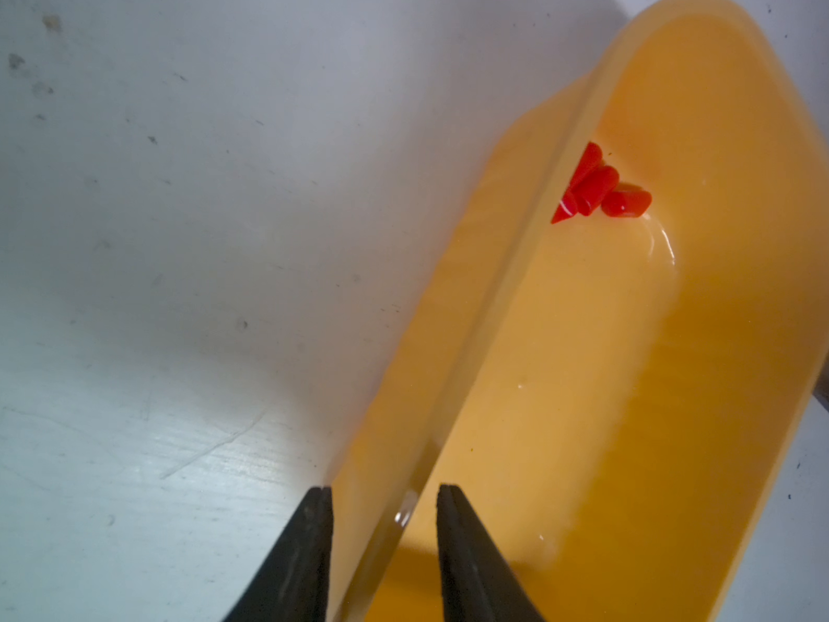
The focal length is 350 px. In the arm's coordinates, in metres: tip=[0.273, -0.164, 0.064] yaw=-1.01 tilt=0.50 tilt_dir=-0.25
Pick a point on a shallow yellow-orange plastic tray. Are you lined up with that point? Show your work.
Shallow yellow-orange plastic tray: pixel (607, 364)
Where the gripper would land: (387, 503)
Offset right in the image: about 0.146 m
Offset up in the image: about 0.007 m
Image right, in the arm's axes = (cos(yaw), sin(yaw)) = (cos(-1.01), sin(-1.01)) = (0.532, -0.847)
Image up, in the arm's axes = (-sin(yaw), cos(yaw)) = (0.847, 0.532)
Move = offset right * image right + offset up * image up = 0.146 * (0.532, -0.847) + 0.007 * (0.847, 0.532) = (0.084, -0.120) m
New position = tip + move = (0.273, -0.164) + (0.084, -0.120) = (0.357, -0.284) m
Distance to move = sqrt(0.084^2 + (-0.120)^2) = 0.146 m
Lined up (within 0.02 m)? 0.146 >= 0.02, so no
